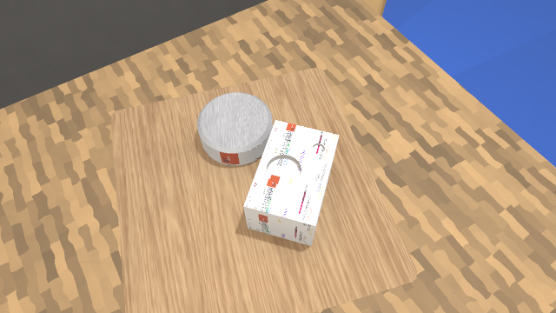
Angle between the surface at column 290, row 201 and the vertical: 90 degrees
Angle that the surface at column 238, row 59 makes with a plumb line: 90 degrees
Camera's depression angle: 59 degrees
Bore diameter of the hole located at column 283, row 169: 3 cm
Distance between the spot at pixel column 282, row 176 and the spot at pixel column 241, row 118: 9 cm
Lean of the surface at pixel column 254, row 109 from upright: 90 degrees
